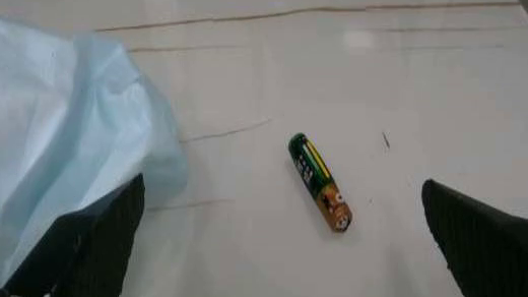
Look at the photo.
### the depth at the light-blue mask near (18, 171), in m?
0.11 metres

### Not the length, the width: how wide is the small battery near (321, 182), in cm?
1 centimetre

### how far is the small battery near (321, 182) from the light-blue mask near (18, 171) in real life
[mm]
117 millimetres

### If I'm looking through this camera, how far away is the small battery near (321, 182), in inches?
6 inches

